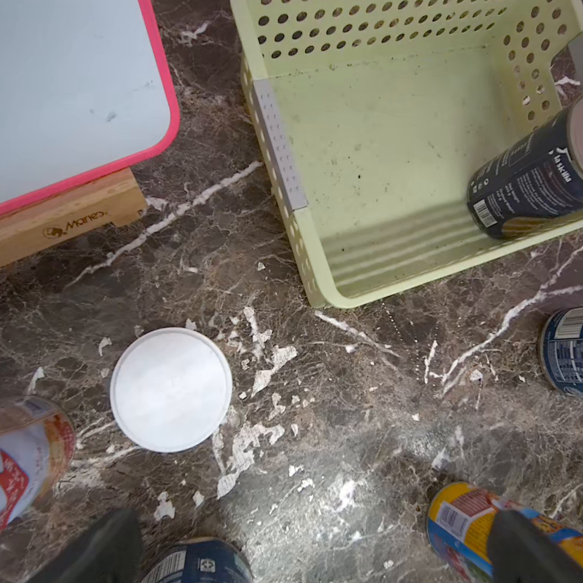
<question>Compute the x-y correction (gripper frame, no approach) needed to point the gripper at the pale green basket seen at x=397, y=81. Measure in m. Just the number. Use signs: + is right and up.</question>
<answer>0.08, 0.12</answer>
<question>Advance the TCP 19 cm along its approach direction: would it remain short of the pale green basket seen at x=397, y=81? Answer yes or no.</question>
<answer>yes</answer>
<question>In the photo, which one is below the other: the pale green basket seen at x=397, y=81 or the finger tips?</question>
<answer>the finger tips</answer>
